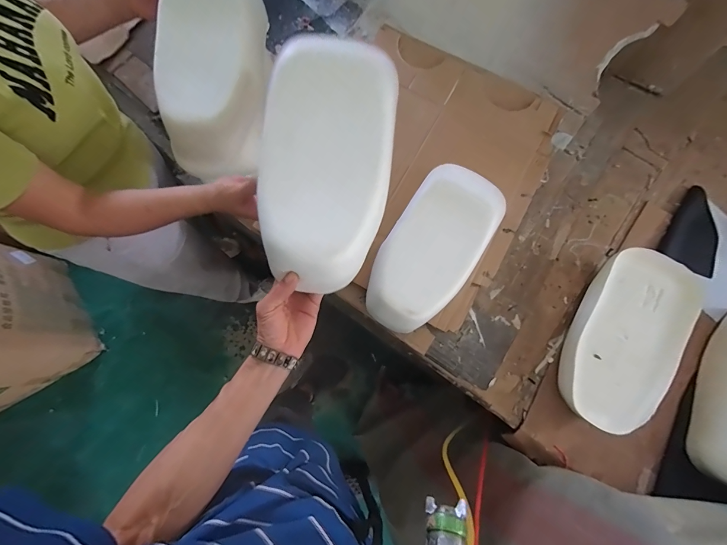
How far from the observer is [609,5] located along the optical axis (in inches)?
28.21

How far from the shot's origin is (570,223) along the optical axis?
2.677ft

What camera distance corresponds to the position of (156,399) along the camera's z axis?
4.385 feet

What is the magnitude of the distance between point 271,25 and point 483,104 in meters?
0.58

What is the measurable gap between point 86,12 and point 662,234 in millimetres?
1330

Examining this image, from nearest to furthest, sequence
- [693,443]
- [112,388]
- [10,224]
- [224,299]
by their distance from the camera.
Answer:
[10,224], [693,443], [224,299], [112,388]

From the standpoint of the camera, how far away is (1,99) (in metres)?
0.40

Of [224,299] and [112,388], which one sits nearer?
[224,299]

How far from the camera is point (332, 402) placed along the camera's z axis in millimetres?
1347

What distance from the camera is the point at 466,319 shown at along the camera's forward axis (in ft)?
2.45

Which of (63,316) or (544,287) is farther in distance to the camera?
(63,316)

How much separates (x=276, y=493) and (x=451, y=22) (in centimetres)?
106.1

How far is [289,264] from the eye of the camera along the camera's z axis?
432 millimetres

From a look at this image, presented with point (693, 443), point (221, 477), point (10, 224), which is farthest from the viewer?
point (693, 443)

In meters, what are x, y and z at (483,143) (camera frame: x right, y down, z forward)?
(0.289, -0.309, 0.797)

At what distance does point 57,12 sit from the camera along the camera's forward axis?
1.916ft

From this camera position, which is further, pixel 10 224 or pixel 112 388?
pixel 112 388

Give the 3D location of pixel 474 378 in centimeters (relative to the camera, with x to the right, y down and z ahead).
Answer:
(24.5, 23.3, 73.0)

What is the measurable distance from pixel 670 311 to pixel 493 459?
1.613 feet

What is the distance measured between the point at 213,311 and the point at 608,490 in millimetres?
1347

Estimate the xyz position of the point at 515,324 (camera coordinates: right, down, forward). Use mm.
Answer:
(344, 119, 751)

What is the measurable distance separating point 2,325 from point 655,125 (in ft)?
6.54

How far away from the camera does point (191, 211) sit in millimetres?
506
